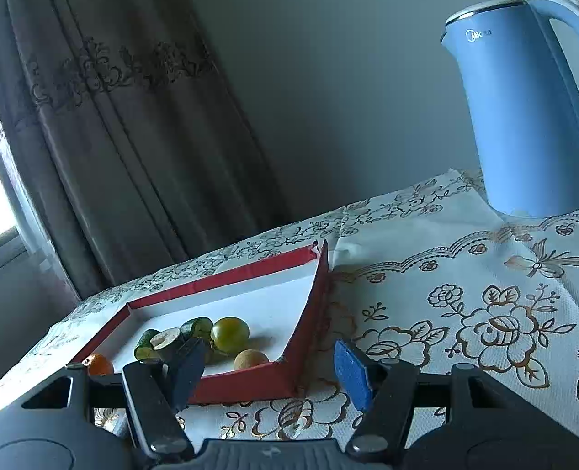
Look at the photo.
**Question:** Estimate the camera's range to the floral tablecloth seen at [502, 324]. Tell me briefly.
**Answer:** 7.7in from the camera.

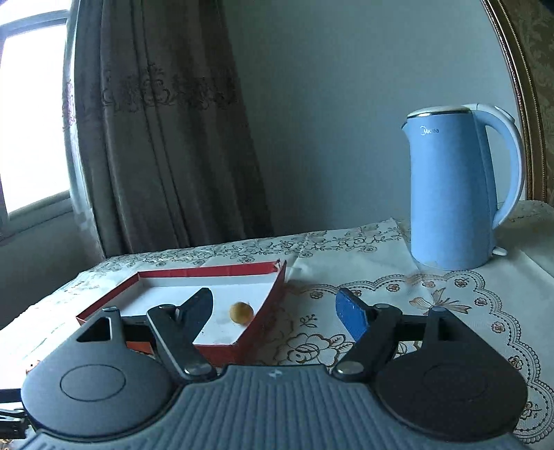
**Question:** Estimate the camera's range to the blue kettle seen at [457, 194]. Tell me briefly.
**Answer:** 11.2in from the camera.

